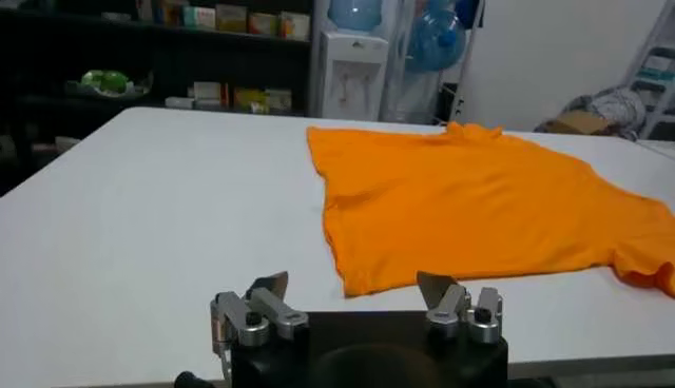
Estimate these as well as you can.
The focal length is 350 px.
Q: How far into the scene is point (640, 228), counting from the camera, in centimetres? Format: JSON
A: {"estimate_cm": 49.2}
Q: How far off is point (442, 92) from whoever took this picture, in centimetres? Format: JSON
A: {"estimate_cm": 206.9}
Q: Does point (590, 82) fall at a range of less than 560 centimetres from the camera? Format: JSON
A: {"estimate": true}
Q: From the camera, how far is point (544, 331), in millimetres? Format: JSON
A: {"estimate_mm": 312}
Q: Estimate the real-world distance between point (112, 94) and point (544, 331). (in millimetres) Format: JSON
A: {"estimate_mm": 1964}
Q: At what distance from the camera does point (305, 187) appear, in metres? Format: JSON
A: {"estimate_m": 0.500}
